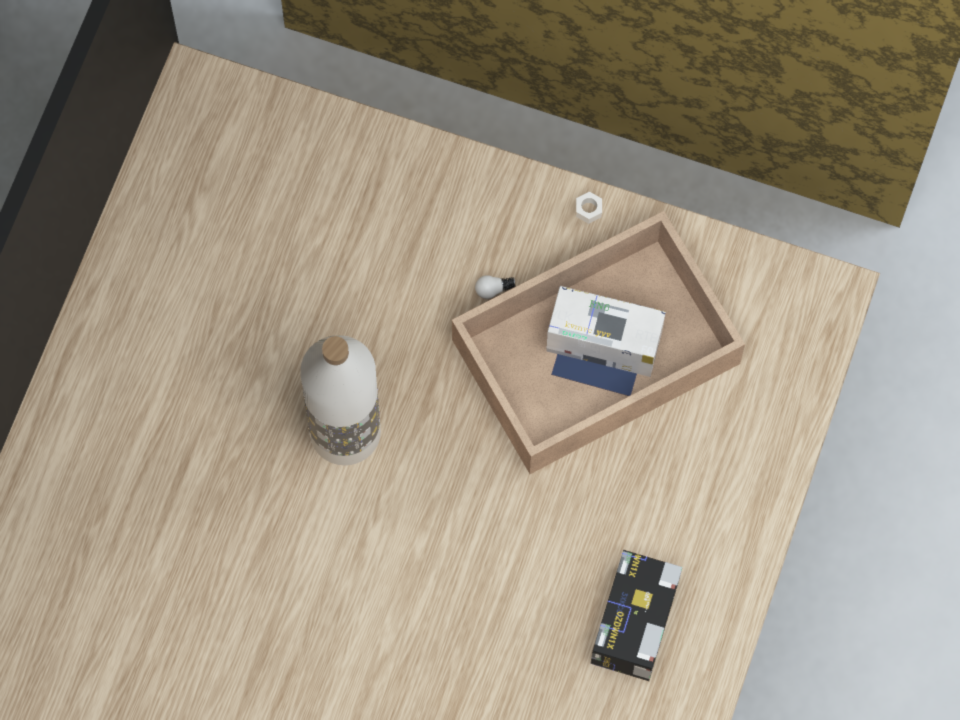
The bottle at [341, 399] is how far from the camera? Roughly is fine.
Approximately 12 ft
Looking at this photo, what's the depth of the point at [592, 176]? Roughly is fine.
Approximately 16 ft
What distance is there between the bulb at [493, 286] and the bottle at [341, 399]? Roughly is fine.
Approximately 1 ft
Camera-to-point at [748, 691] range? Roughly is fine.
Approximately 15 ft
